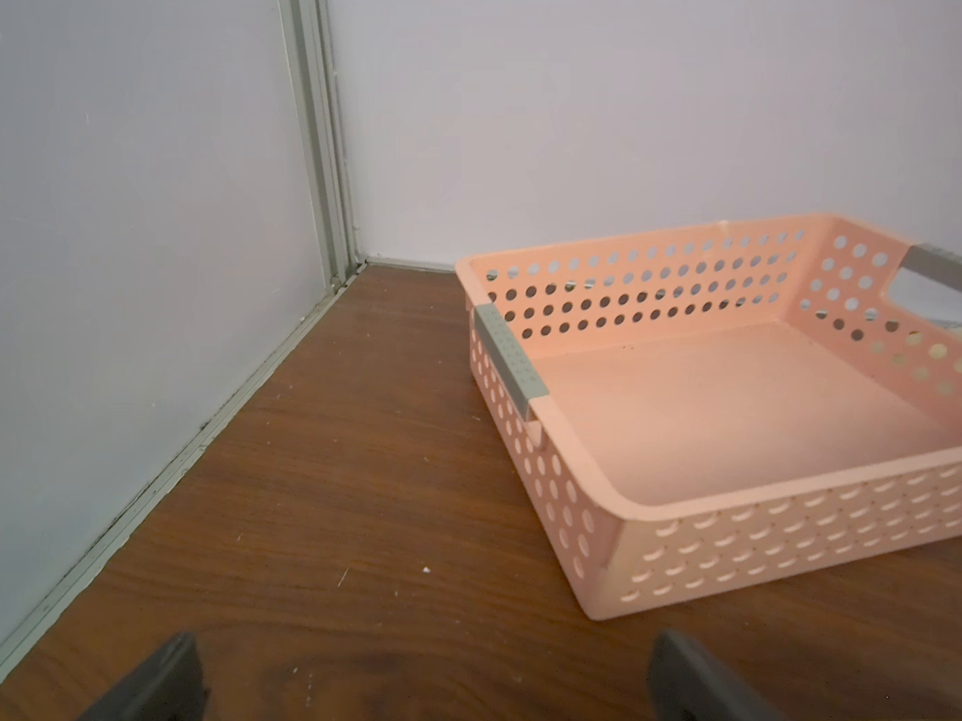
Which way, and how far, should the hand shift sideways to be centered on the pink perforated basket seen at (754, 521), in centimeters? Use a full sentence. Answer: To line the gripper up with the pink perforated basket seen at (754, 521), it needs to move 12.8 centimeters right.
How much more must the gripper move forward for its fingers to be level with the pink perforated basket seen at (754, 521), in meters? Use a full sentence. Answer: The fingertips would draw even with the pink perforated basket seen at (754, 521) after a forward move of 0.071 meters.
